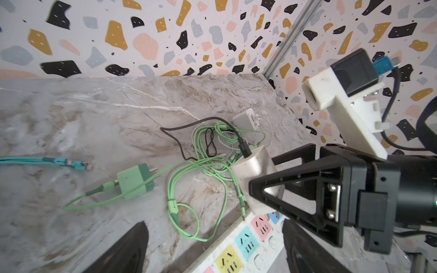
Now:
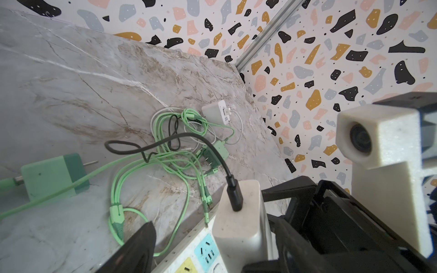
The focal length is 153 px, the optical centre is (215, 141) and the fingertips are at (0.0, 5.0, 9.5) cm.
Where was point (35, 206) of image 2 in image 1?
[124, 197]
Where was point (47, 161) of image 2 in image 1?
[129, 169]
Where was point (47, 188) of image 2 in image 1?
[131, 186]
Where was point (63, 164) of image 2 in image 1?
[138, 170]
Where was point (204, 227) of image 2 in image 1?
[242, 221]
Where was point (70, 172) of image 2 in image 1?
[142, 176]
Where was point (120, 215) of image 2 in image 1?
[175, 207]
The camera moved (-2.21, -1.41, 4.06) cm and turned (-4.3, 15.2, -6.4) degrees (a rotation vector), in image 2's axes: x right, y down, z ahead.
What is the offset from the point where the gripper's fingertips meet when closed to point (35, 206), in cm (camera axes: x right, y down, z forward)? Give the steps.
Same point in image 1: (124, 197)
Lens distortion: small
With the camera's turn undone = (124, 197) rotated by (4.3, -15.2, 6.4) degrees = (54, 181)
Shift in y = 181 - 206 = -25 px
Pixels from centre = 181 - 141 = 40 px
Depth = (focal length × move down - pixels from centre × move ahead) / shift = (153 × (-1.41) - 40 × 4.06) / (-25) = (-215.73 - 162.4) / (-25) = -378.13 / (-25) = 15.1 cm
Right of the camera ≈ -18.0 cm
Down from the camera ≈ 5.9 cm
Offset = (right, down, depth) - fingertips = (-18.0, 5.9, 15.1) - (0.0, 5.0, 9.5) = (-18.0, 0.9, 5.6) cm
Between the fingers? no
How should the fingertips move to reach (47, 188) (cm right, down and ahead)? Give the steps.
Same point in image 1: (131, 186)
Lens distortion: small
With the camera's turn undone = (131, 186) rotated by (4.3, -15.2, 6.4) degrees = (65, 168)
Shift in y = 168 - 188 = -20 px
Pixels from centre = 168 - 141 = 27 px
Depth = (focal length × move down - pixels from centre × move ahead) / shift = (153 × (-1.41) - 27 × 4.06) / (-20) = (-215.73 - 109.62) / (-20) = -325.35 / (-20) = 16.3 cm
Right of the camera ≈ -18.0 cm
Down from the camera ≈ 4.6 cm
Offset = (right, down, depth) - fingertips = (-18.0, 4.6, 16.3) - (0.0, 5.0, 9.5) = (-18.0, -0.4, 6.8) cm
Between the fingers? no
